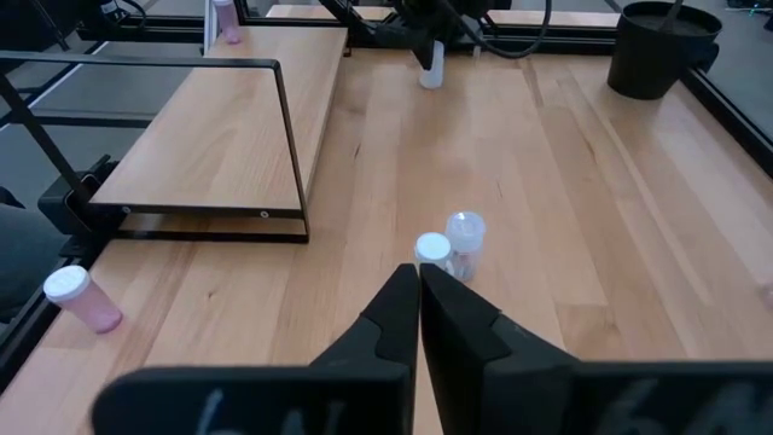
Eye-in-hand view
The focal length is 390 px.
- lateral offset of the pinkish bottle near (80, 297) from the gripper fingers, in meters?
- Just about 0.236 meters left.
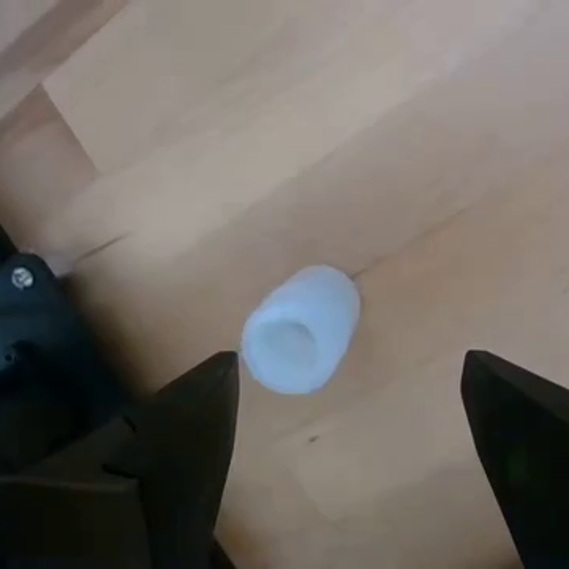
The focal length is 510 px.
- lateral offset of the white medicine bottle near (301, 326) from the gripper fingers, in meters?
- Just about 0.011 meters left.
